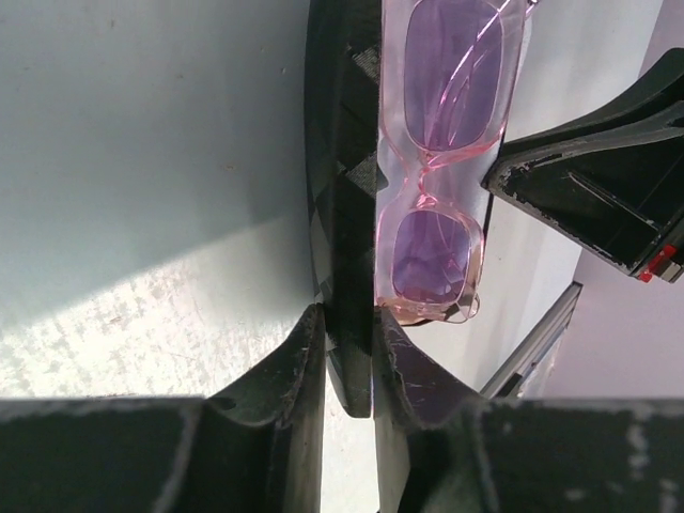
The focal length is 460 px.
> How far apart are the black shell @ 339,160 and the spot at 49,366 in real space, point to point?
9.5 cm.
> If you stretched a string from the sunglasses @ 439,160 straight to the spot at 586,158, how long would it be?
7.3 cm.
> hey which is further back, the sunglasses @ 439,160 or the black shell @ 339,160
The sunglasses.
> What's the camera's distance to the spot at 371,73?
10.5 cm.
